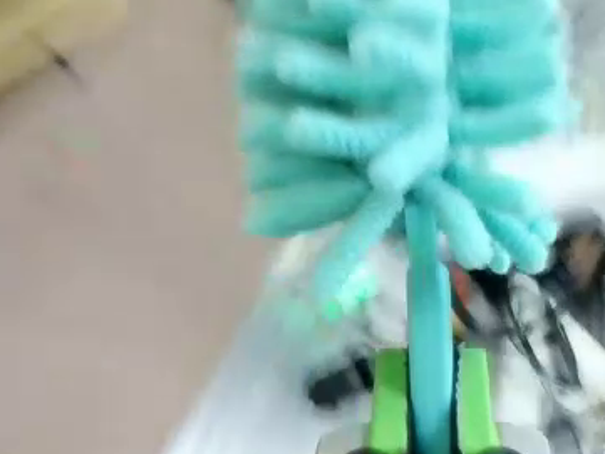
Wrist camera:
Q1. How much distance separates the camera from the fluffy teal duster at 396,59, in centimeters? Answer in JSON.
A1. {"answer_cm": 11.1}

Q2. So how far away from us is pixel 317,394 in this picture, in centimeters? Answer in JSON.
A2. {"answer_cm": 91.9}

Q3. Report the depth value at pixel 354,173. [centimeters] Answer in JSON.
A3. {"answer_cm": 12.3}

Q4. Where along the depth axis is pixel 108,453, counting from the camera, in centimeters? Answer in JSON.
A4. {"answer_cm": 56.2}

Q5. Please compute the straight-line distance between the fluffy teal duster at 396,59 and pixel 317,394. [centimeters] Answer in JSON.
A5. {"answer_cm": 85.9}

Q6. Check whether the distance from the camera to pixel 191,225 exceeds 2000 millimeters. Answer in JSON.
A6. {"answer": false}

